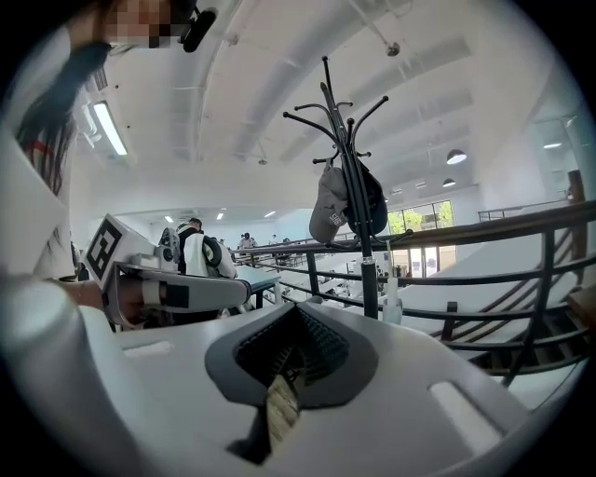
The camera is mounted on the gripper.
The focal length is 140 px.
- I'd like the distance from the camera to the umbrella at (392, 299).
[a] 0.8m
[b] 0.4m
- b
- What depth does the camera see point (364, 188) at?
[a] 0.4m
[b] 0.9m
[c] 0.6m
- a
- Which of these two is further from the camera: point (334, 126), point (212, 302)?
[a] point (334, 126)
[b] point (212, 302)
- a
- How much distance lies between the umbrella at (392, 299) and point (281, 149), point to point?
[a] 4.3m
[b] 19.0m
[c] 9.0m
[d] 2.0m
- a
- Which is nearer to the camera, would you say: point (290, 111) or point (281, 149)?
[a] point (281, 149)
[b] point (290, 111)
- b
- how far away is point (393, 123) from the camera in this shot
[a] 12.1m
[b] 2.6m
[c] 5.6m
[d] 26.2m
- b
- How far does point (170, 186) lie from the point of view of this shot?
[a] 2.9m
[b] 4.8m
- a
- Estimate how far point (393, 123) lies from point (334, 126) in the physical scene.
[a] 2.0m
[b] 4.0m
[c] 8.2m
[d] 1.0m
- b
